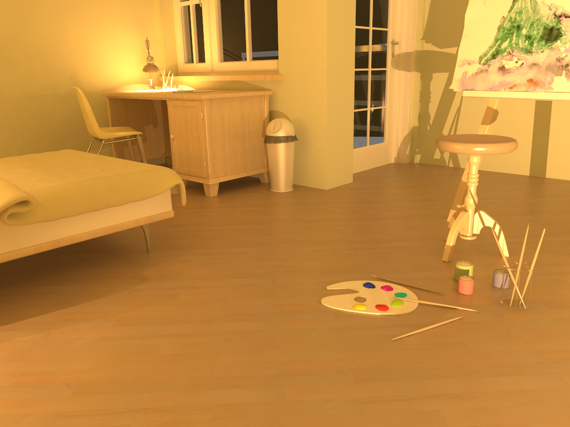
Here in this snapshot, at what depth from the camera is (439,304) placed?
1.85 metres

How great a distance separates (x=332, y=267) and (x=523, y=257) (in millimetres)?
902

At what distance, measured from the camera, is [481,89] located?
2.63 m

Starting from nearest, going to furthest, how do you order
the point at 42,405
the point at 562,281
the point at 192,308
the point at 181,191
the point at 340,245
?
the point at 42,405 < the point at 192,308 < the point at 562,281 < the point at 181,191 < the point at 340,245

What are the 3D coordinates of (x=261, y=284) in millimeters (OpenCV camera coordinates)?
(-97, 300, 2083)

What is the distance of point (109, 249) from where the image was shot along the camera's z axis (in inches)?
99.7

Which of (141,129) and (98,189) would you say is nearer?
(98,189)

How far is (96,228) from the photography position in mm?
2183

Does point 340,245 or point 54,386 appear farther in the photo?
point 340,245

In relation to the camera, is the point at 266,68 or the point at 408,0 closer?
the point at 266,68

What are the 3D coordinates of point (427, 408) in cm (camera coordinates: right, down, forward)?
(38, 51, 130)

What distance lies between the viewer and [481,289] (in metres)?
1.99

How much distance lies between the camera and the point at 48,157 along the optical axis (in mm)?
2762

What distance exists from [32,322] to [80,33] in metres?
3.11

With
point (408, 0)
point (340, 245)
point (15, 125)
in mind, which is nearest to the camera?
point (340, 245)

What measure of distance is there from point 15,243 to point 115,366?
769 mm

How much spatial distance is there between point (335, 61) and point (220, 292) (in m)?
2.16

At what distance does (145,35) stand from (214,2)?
773mm

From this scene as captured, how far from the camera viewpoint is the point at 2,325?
1.78m

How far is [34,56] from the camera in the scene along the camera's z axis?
12.8 feet

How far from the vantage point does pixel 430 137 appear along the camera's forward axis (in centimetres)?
454

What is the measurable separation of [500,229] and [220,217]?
1593 mm

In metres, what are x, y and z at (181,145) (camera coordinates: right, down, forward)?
(-0.77, -0.51, 3.66)
